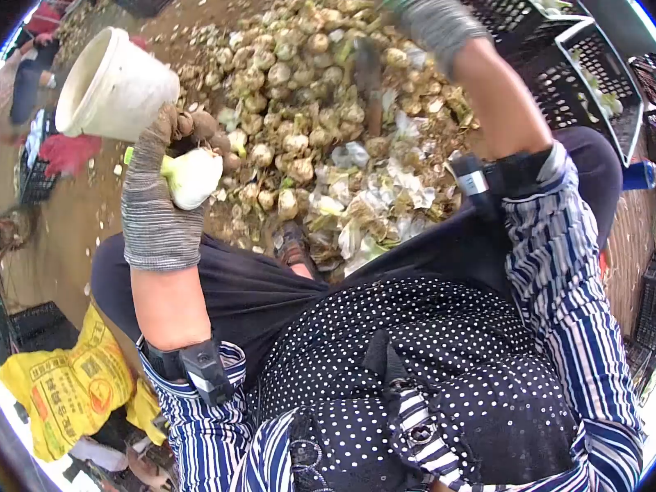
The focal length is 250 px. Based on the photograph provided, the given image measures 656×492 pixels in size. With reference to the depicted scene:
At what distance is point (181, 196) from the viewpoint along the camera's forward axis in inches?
6.27

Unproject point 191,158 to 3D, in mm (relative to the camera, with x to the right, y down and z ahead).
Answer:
(-102, -65, 160)

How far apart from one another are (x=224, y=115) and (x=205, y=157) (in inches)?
20.93

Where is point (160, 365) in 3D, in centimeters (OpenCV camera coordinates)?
(-15.9, 11.3, 17.9)

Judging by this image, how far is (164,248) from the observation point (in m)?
0.165

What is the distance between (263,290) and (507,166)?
290mm

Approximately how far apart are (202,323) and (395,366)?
180 mm

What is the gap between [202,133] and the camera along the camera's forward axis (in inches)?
6.30

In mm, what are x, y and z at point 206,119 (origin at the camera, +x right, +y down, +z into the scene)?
(-92, -95, 158)

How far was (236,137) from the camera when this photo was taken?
0.537 m

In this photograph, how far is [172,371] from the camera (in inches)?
7.25

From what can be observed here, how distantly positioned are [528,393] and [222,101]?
793mm

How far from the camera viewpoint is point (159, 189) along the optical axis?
14.9 cm

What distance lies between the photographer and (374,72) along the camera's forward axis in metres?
0.425

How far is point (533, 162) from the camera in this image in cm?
14.2

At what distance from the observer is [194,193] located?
16.1 centimetres

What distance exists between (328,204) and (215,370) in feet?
1.285
